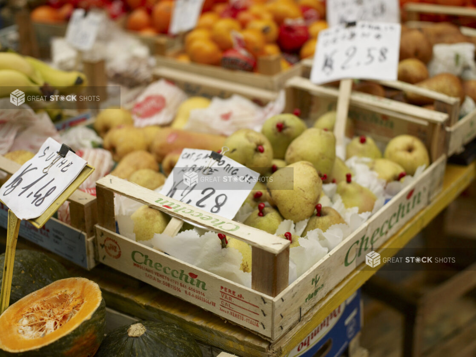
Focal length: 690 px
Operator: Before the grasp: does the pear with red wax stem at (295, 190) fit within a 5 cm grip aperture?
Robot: No.
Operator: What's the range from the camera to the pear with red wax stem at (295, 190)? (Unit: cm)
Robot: Approx. 101.9 cm.
